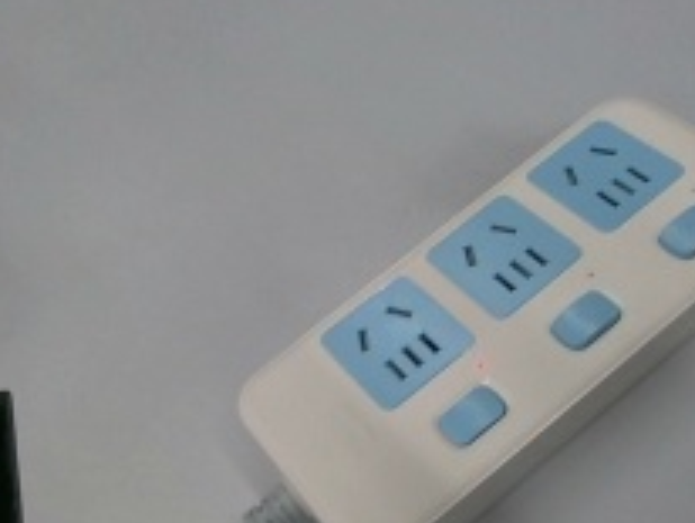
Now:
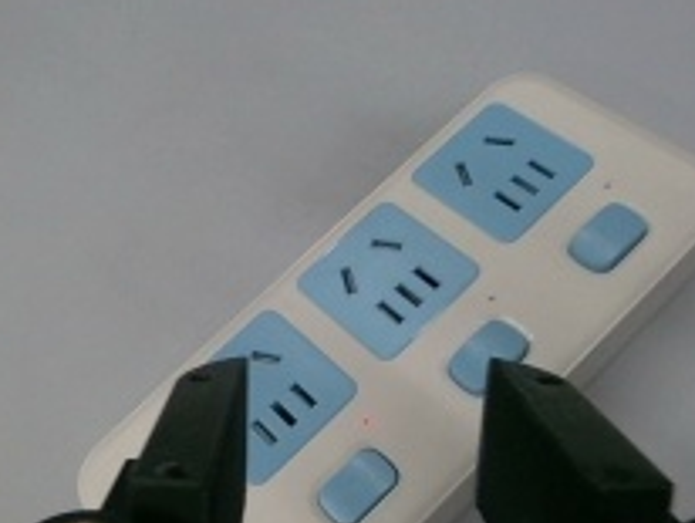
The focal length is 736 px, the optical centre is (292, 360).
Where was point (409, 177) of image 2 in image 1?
[525, 176]
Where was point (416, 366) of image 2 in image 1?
[525, 324]
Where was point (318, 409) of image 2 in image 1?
[441, 355]
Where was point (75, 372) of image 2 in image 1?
[225, 328]
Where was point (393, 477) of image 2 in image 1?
[501, 409]
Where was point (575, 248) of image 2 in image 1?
[664, 238]
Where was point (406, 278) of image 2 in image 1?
[519, 256]
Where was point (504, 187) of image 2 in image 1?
[605, 187]
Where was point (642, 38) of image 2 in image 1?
out of view
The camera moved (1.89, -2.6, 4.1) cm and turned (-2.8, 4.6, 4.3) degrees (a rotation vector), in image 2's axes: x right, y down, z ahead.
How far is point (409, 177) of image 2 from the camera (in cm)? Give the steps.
In image 1: (525, 176)
Lens distortion: small
Without the rotation = (525, 176) rotated by (2.8, -4.6, -4.3) degrees = (449, 127)
Parallax in y = 127 - 177 = -50 px
Pixels from centre = 127 - 360 = -233 px
Depth = (focal length * move down - pixels from centre * move ahead) / parallax = (736 * (-2.6) - (-233) * 4.1) / (-50) = (-1913.6 - (-955.3)) / (-50) = -958.3 / (-50) = 19.2 cm
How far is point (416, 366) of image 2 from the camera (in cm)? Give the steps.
In image 1: (525, 324)
Lens distortion: small
Without the rotation = (525, 324) rotated by (2.8, -4.6, -4.3) degrees = (458, 274)
Parallax in y = 274 - 366 = -92 px
Pixels from centre = 274 - 360 = -86 px
Depth = (focal length * move down - pixels from centre * move ahead) / parallax = (736 * (-2.6) - (-86) * 4.1) / (-92) = (-1913.6 - (-352.6)) / (-92) = -1561 / (-92) = 17.0 cm
